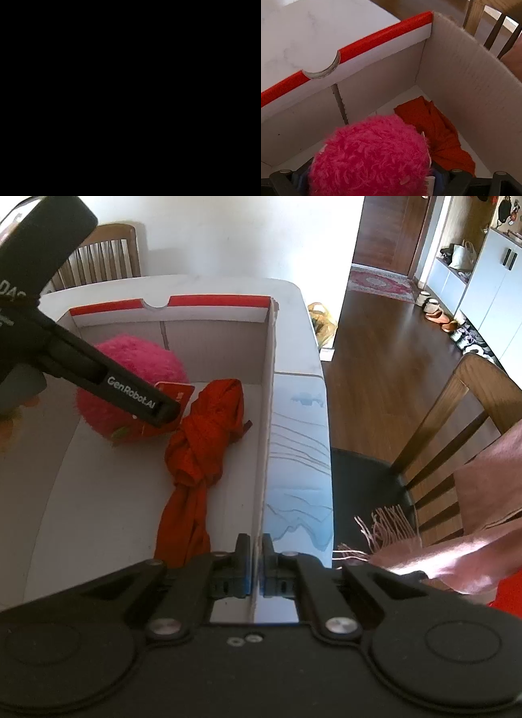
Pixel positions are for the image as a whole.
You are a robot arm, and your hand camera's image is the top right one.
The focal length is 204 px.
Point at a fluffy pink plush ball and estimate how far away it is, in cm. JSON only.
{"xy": [370, 164], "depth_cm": 10.2}
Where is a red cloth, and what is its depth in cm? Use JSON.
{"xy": [440, 132], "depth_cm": 17.5}
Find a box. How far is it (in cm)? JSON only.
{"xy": [481, 83], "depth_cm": 14.7}
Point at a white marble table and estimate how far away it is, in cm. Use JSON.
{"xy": [264, 45], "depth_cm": 29.8}
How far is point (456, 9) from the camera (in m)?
1.477
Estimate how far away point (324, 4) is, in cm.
34.0
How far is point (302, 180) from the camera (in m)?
0.102
